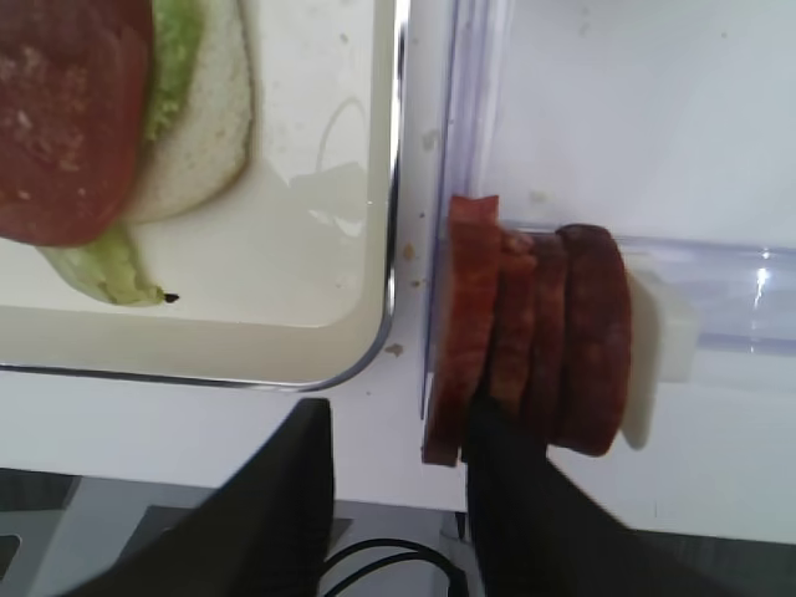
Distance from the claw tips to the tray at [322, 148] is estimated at 9.8 centimetres.
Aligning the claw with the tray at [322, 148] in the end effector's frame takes 2.3 centimetres to the left and 4.4 centimetres up.
